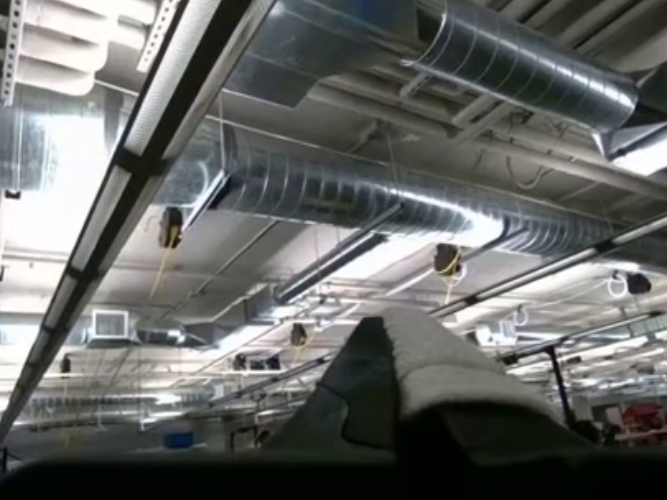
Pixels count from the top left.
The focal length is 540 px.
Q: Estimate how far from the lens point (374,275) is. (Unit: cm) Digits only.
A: 531.2
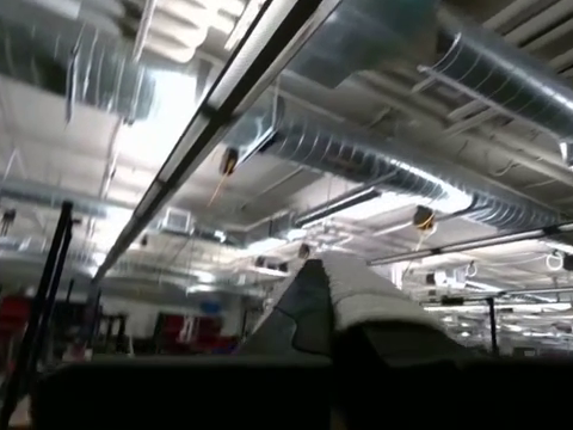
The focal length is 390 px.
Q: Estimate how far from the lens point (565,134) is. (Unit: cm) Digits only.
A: 234.8
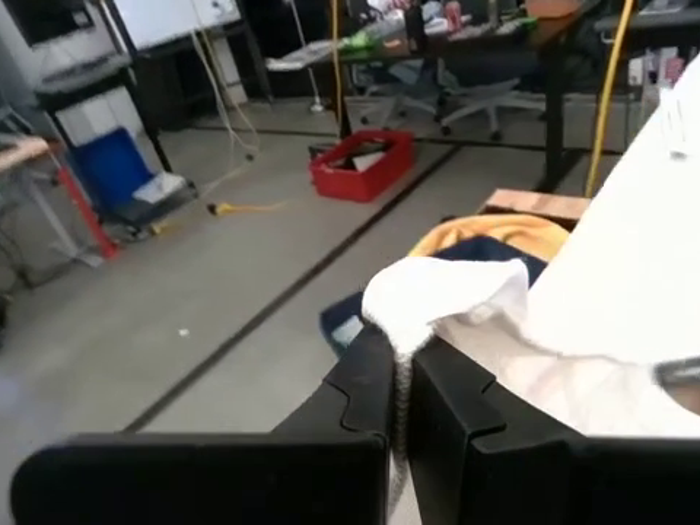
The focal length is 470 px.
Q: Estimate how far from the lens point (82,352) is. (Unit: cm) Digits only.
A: 214.5
